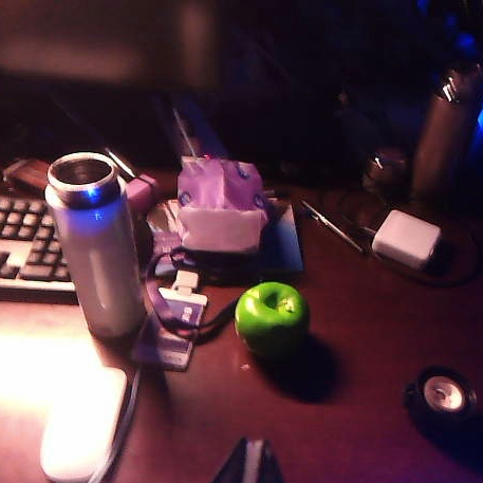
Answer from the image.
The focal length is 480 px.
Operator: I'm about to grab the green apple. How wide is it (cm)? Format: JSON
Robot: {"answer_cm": 7.8}
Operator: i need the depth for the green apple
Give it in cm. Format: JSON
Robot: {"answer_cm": 49.6}
